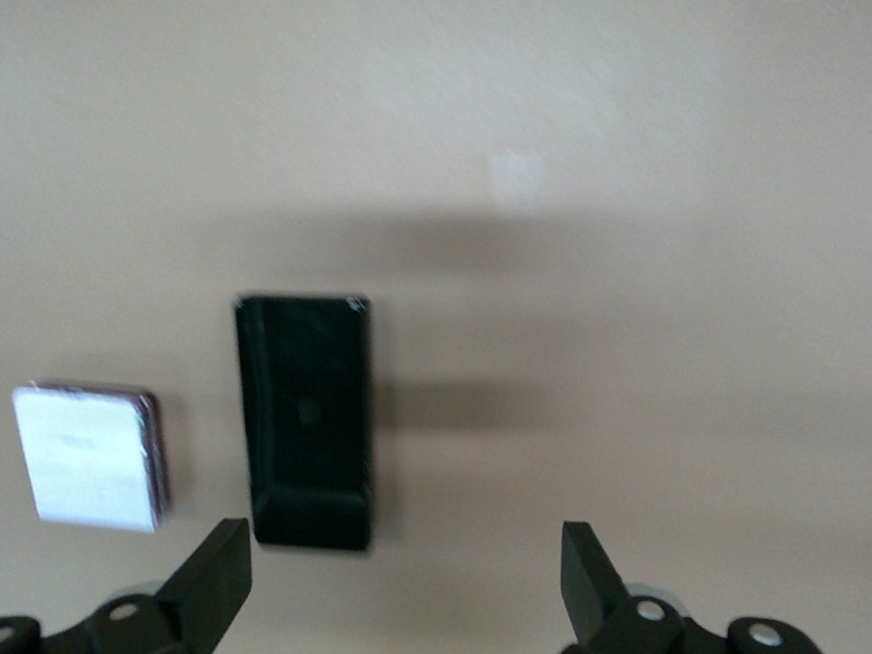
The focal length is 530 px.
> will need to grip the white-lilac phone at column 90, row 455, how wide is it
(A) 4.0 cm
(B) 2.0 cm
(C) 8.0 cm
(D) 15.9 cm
C
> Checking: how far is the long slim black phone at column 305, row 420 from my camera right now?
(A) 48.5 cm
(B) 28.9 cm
B
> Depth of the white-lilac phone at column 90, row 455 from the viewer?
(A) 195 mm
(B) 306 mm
B
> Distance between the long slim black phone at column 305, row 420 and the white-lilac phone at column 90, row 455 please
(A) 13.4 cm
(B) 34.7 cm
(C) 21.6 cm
A
